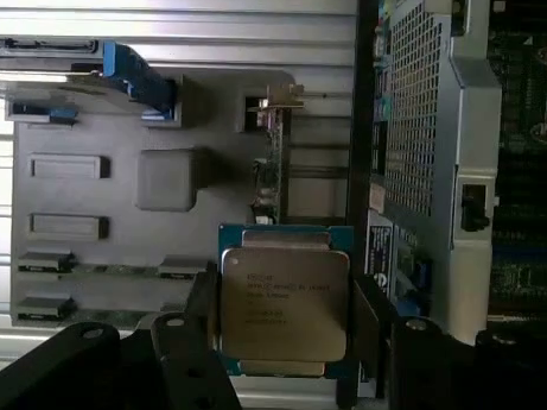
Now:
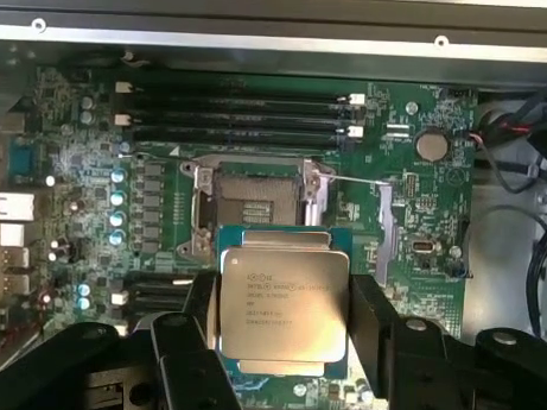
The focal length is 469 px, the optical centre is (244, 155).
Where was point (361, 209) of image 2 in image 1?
out of view
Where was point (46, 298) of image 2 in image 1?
hidden
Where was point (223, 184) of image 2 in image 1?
out of view
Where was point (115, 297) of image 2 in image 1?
hidden
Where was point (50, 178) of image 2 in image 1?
hidden
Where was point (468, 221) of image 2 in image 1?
out of view
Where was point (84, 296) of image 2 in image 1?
hidden
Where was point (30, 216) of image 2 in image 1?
hidden
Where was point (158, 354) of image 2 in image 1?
on the gripper
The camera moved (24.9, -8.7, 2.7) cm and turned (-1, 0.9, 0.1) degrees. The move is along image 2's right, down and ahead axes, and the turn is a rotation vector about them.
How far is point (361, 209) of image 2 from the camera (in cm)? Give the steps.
In image 1: out of view, so can't triangulate
Estimated depth: about 31.3 cm
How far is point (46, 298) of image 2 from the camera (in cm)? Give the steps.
In image 1: hidden, so can't triangulate
Estimated depth: about 31.4 cm
